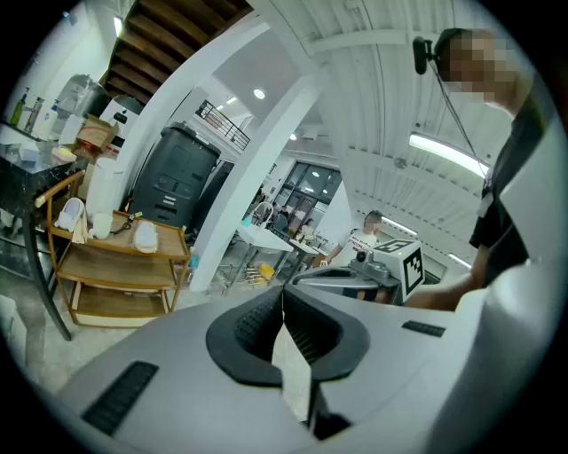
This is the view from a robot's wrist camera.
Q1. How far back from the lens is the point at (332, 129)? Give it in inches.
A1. 78.3

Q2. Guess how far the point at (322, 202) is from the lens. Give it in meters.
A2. 6.258

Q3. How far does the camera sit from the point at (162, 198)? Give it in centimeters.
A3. 89.5

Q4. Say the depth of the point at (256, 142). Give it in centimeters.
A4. 106.2

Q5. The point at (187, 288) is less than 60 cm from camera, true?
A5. nope

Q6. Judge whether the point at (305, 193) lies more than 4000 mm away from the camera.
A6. yep

